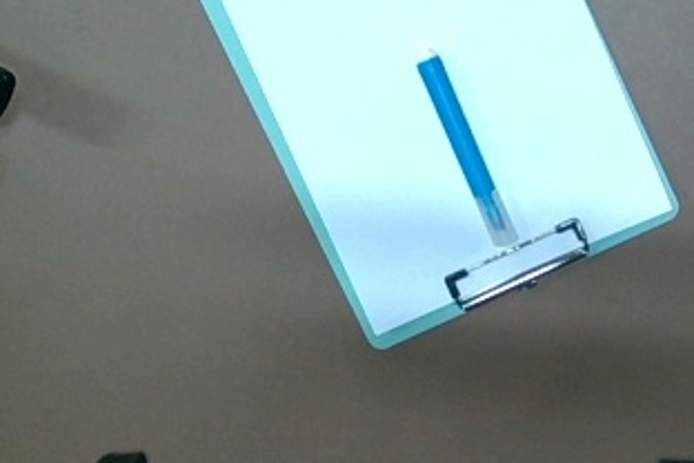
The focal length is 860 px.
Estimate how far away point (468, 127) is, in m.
0.547
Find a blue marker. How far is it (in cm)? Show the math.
Position in the image: (434, 76)
Endpoints: (427, 58), (507, 246)
Size in pixels = sqrt((507 - 427)**2 + (246 - 58)**2) = 204 px
Actual size ~ 13.1 cm
Depth = focal length * actual size / size in pixels = 860 * 13.1 / 204 = 55.2 cm
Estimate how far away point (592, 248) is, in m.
0.557
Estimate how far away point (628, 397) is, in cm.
56.8
